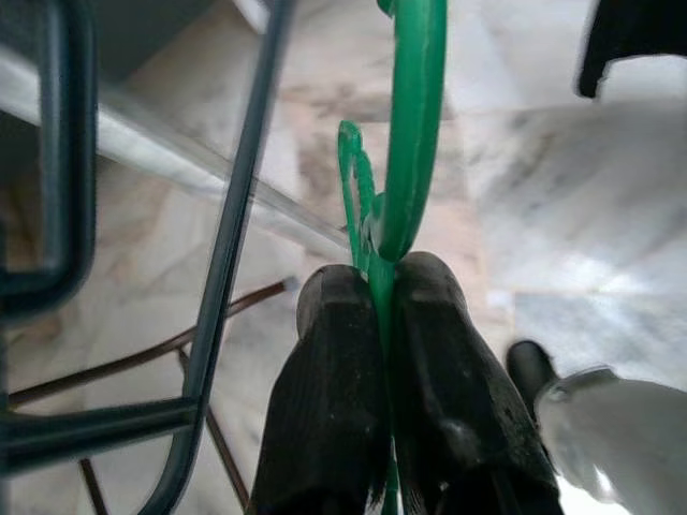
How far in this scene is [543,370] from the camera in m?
0.629

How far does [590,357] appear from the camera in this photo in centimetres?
63.7

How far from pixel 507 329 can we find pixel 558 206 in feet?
0.687

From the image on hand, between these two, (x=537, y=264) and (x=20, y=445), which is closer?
(x=20, y=445)

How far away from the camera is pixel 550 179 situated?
696 millimetres

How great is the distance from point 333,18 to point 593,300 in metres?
0.707

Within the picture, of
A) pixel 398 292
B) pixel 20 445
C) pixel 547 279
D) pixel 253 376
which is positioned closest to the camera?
pixel 398 292

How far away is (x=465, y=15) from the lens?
31.26 inches

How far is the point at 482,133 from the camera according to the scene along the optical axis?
74.0 centimetres

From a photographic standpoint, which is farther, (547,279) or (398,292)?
(547,279)

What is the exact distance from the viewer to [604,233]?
2.163 feet

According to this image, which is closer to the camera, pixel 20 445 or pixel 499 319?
pixel 20 445

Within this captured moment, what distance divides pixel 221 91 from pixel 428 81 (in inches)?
37.18

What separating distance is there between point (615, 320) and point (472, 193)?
0.284 meters

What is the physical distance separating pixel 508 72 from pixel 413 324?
79.8 cm

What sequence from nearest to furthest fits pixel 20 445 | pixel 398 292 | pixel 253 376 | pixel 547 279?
1. pixel 398 292
2. pixel 20 445
3. pixel 547 279
4. pixel 253 376

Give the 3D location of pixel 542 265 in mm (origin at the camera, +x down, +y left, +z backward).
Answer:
(13, -299, -676)

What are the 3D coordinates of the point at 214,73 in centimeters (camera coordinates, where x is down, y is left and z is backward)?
(-38.4, 28.2, -91.2)

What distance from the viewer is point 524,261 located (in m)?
0.685

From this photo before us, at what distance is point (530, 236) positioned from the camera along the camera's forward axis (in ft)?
2.260

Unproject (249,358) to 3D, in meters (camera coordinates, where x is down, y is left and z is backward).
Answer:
(0.187, 0.182, -0.805)

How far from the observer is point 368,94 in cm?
82.9

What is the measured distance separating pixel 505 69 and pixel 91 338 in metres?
0.948
